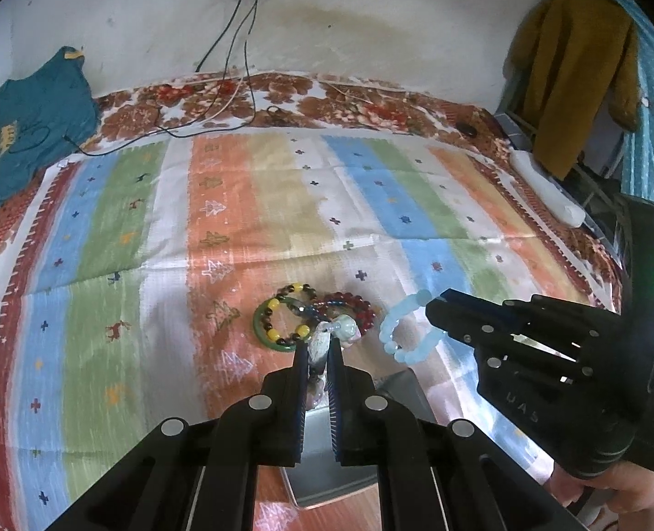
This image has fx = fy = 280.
(1) How much farther away does the spot at pixel [451, 211] sit than the spot at pixel [515, 403]?
Solution: 481 millimeters
(2) What's the z-distance of the spot at pixel [482, 162] from the camera?
Solution: 851 millimeters
(3) How far is the spot at pixel [451, 211] away from the spot at pixel [403, 102]?
Solution: 595 millimeters
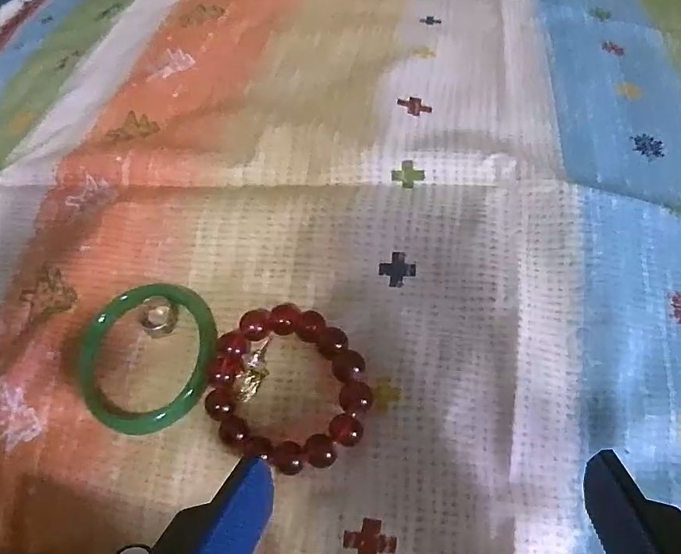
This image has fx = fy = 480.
(4) How much farther away does the spot at pixel [250, 79] sit than the spot at pixel [520, 437]?
Solution: 135 millimeters
(5) What's the z-distance of the spot at pixel [531, 445] from the camera?
Solution: 166 millimeters
(6) How far is the spot at pixel [250, 173] away from the spot at pixel [520, 437]?
Solution: 187 millimeters
